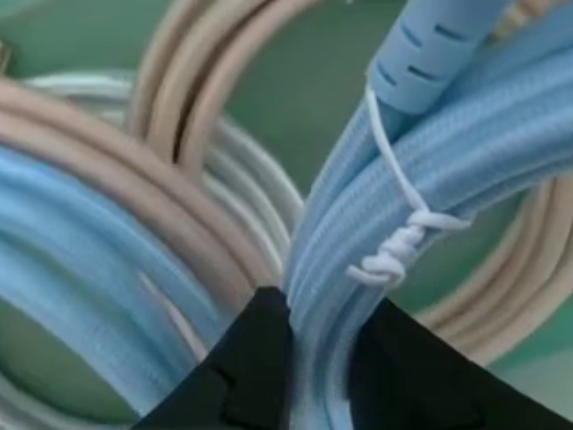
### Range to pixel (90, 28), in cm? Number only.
15.7

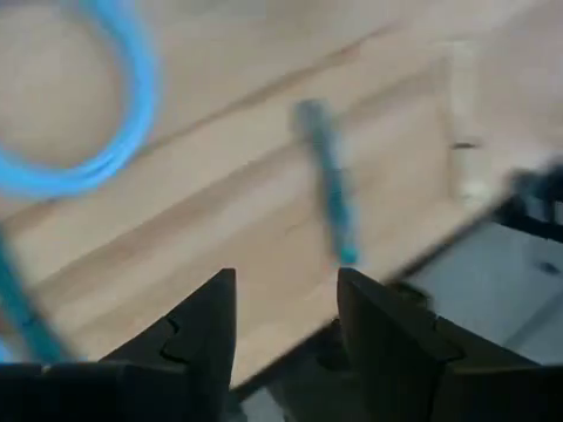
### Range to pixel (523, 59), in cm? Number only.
41.1

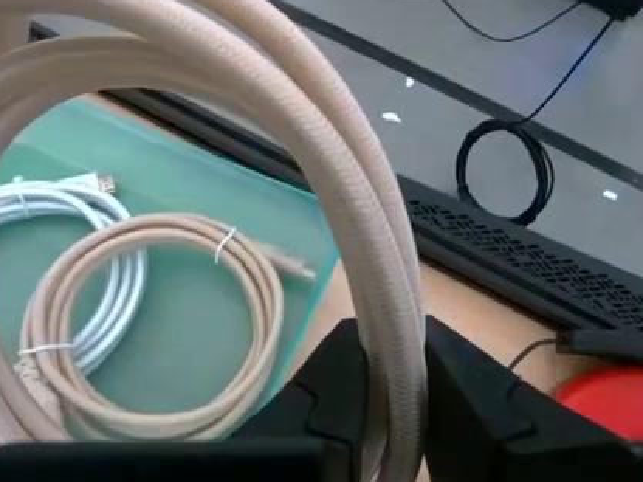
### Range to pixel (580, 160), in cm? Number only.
151.7

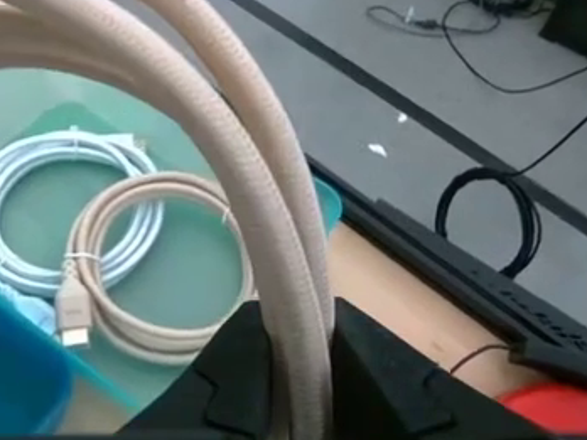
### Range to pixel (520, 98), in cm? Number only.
192.9

